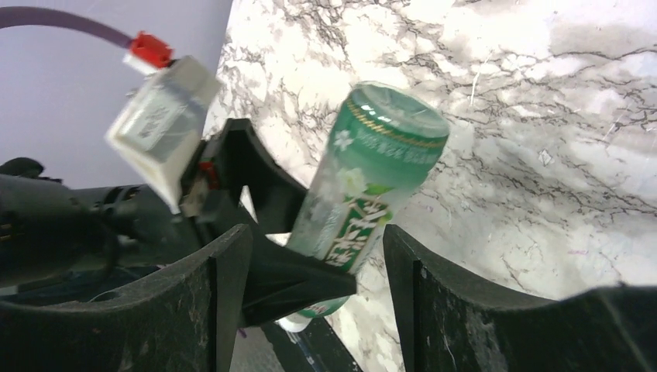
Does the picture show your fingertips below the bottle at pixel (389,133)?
Yes.
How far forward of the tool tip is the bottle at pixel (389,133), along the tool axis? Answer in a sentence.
Projected onto the approach axis, the distance from the fingertips to the bottle at pixel (389,133) comes to 49 mm.
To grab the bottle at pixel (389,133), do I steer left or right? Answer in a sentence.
Compared with the jaws, the bottle at pixel (389,133) is off to the right.
